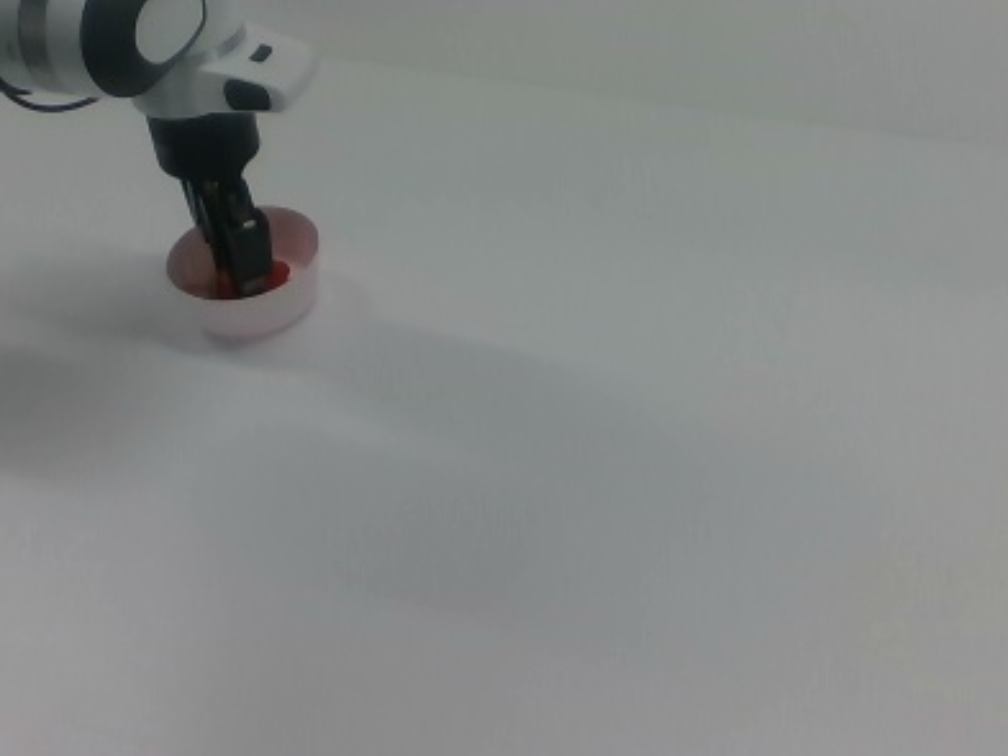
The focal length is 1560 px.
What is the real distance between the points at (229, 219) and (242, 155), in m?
0.05
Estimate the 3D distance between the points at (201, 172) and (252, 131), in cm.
4.8
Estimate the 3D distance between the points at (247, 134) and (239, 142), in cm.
0.9
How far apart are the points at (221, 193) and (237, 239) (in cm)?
3.7
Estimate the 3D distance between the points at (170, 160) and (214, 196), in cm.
4.1
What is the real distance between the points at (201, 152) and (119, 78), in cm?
14.4
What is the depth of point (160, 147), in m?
1.09
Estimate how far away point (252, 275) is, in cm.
112.2
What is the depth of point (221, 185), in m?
1.10
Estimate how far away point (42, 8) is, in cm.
93.3
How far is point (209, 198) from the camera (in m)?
1.12
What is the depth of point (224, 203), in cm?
109.9
